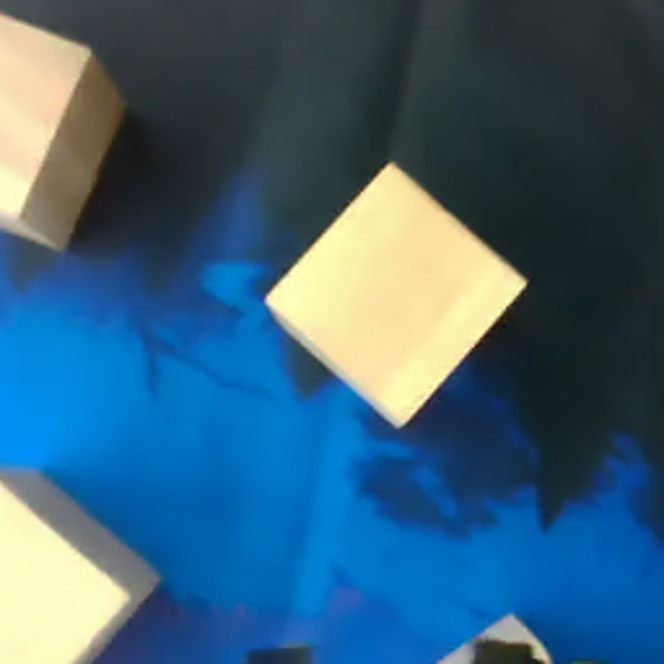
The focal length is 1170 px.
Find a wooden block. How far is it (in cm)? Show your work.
Position in the image: (392, 296)
Opposite edges: (330, 366), (458, 222)
Size in the image = sqrt((458 - 330)^2 + (366 - 222)^2) = 193 px
Actual size ≈ 6.0 cm
Depth = focal length * actual size / size in the image = 1170 * 6.0 / 193 = 36.4 cm
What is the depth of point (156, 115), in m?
0.424
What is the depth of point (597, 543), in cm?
41.4
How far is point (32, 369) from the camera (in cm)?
41.3
